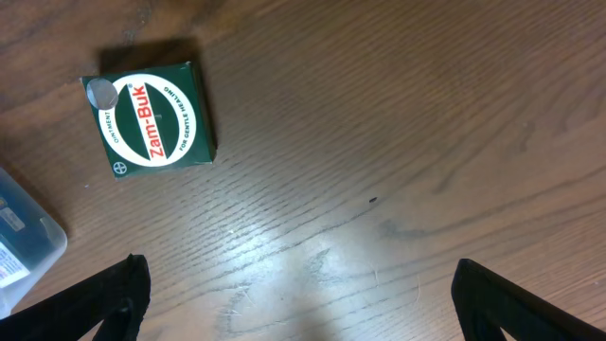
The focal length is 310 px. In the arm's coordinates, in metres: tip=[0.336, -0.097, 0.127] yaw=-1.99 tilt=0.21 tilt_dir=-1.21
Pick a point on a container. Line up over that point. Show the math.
Container: pixel (32, 236)
Going straight down, the gripper lands at: (273, 163)
Error right in the image ~ -0.163 m
Error up in the image ~ -0.041 m
Image right, in the arm's axes = (cos(yaw), sin(yaw)) = (cos(-1.99), sin(-1.99)) = (-0.407, -0.913)
Image up, in the arm's axes = (-sin(yaw), cos(yaw)) = (0.913, -0.407)
Move = error right * image right + error up * image up = -0.163 * (-0.407, -0.913) + (-0.041) * (0.913, -0.407) = (0.029, 0.166) m
Target = tip + move = (0.336, -0.097) + (0.029, 0.166) = (0.365, 0.069) m
Length of the move = sqrt(0.029**2 + 0.166**2) = 0.169 m
Already lined up (within 0.02 m)? 0.169 >= 0.02, so no
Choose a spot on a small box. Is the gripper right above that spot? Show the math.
Small box: pixel (154, 128)
Going straight down, the gripper lands at: (273, 163)
Error right in the image ~ -0.072 m
Error up in the image ~ 0.031 m
Image right, in the arm's axes = (cos(yaw), sin(yaw)) = (cos(-1.99), sin(-1.99)) = (-0.407, -0.913)
Image up, in the arm's axes = (-sin(yaw), cos(yaw)) = (0.913, -0.407)
Move = error right * image right + error up * image up = -0.072 * (-0.407, -0.913) + 0.031 * (0.913, -0.407) = (0.058, 0.053) m
Target = tip + move = (0.336, -0.097) + (0.058, 0.053) = (0.394, -0.044) m
Length of the move = sqrt(0.058**2 + 0.053**2) = 0.079 m
Lined up (within 0.02 m)? 0.079 >= 0.02, so no
